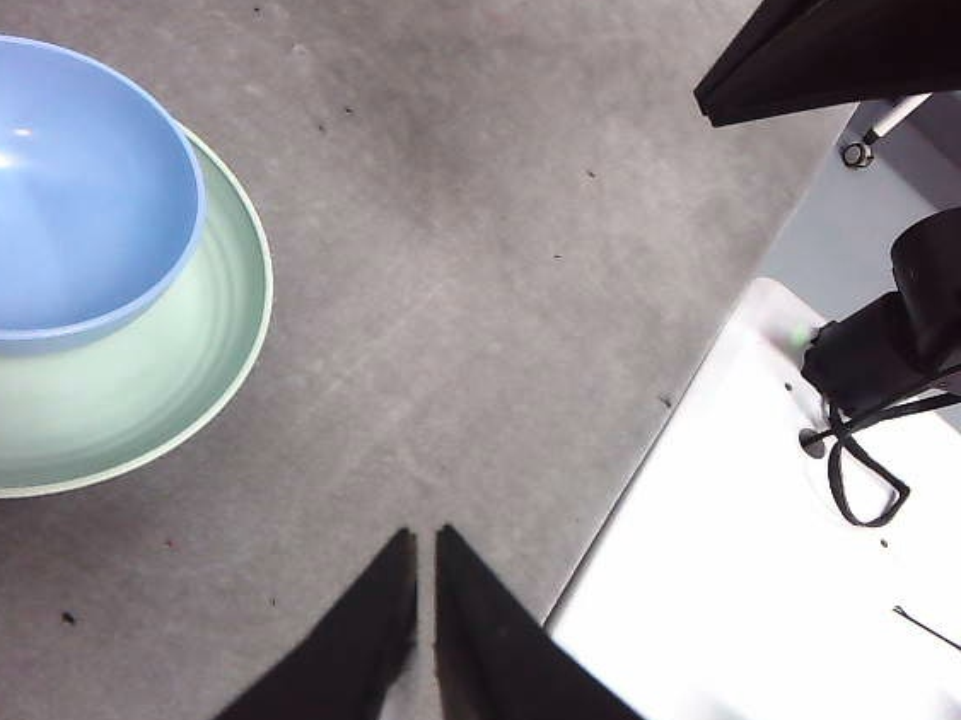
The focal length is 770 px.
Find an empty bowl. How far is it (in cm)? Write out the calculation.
Location: (19, 185)
Edge pixels: (36, 41), (36, 350)
Span in the image = 350 - 41 = 309 px
True span ~ 11.5 cm
Depth = focal length * true span / span in the image = 770 * 11.5 / 309 = 28.7 cm
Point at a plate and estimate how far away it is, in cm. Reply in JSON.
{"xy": [93, 398], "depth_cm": 29.2}
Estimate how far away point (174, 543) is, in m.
0.31
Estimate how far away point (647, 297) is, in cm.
47.8
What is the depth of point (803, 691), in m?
0.39
